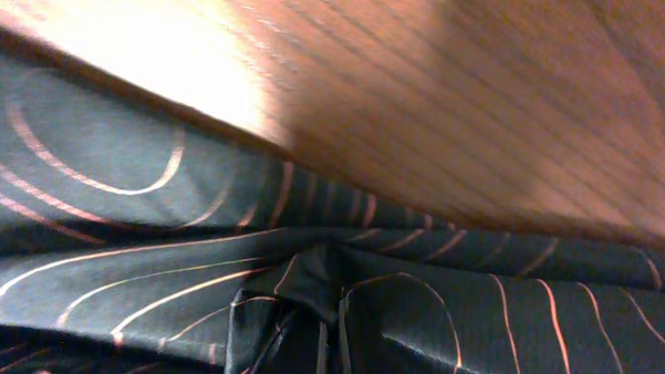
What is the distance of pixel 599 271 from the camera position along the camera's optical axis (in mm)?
107

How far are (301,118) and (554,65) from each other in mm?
63

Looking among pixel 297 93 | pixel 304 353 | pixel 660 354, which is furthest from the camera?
pixel 660 354

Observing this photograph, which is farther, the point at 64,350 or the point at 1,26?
the point at 64,350

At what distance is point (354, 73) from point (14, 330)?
11.1 centimetres

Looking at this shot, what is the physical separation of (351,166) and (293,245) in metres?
0.03

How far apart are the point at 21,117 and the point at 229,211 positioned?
0.05 meters

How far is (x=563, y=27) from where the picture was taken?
84 millimetres

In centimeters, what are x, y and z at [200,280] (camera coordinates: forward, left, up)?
(9.2, 3.4, -2.4)

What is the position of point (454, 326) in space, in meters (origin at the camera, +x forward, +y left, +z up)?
(0.097, -0.033, -0.038)

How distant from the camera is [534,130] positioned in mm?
93

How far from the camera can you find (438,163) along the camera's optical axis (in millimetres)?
94

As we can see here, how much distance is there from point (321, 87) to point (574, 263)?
0.09m

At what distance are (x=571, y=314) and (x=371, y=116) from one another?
8.1cm

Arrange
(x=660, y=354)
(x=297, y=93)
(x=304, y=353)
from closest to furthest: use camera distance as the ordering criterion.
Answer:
(x=304, y=353) → (x=297, y=93) → (x=660, y=354)

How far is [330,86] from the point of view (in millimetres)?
85

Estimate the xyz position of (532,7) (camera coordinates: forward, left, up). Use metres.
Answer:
(0.082, -0.046, 0.041)

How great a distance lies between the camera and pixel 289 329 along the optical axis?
0.07 m

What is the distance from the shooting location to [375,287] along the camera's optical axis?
9.6 cm

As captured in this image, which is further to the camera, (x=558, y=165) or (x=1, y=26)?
(x=558, y=165)

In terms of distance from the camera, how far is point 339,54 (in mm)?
82

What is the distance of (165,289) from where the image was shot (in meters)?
0.09
